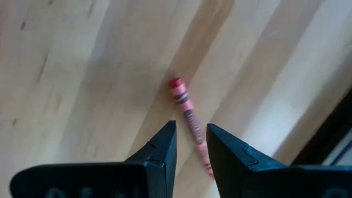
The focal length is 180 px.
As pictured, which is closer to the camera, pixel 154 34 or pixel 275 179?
pixel 275 179

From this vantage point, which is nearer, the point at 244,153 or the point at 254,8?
the point at 244,153

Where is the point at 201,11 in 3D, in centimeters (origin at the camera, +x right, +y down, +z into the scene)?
(1.3, -5.2, 10.5)

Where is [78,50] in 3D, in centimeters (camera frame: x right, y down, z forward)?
(-5.7, -2.8, 10.0)

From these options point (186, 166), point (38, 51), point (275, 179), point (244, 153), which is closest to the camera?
point (275, 179)

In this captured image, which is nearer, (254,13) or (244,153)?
(244,153)

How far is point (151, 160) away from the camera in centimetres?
6.3

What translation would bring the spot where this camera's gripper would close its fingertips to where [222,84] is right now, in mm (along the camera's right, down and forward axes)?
(20, -29, 16)

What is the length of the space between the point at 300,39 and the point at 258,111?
0.059 metres

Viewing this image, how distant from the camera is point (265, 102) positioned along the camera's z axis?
138 mm

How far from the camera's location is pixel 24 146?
0.113 meters

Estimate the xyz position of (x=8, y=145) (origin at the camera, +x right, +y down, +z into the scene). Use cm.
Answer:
(-10.7, 2.9, 11.1)

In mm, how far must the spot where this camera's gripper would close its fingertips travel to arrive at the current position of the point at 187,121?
20

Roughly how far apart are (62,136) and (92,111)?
0.027 m

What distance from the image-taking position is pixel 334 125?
0.154 metres

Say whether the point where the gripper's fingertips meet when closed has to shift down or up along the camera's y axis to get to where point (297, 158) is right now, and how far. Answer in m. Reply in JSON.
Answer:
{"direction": "down", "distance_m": 0.037}

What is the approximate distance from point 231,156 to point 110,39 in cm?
8.8

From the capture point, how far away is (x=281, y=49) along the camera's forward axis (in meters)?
0.125

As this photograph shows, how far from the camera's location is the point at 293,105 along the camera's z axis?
0.144 metres

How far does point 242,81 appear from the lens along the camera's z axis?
0.418 feet

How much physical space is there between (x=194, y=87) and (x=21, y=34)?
0.328ft

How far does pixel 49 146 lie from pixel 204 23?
126mm

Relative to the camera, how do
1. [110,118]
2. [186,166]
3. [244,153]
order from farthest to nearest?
1. [186,166]
2. [110,118]
3. [244,153]

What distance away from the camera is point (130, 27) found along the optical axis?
0.332 ft

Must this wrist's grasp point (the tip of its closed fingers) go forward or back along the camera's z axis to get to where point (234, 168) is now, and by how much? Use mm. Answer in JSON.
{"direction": "back", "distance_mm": 41}

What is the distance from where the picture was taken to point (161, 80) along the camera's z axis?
0.116m

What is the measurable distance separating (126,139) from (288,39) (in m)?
0.133
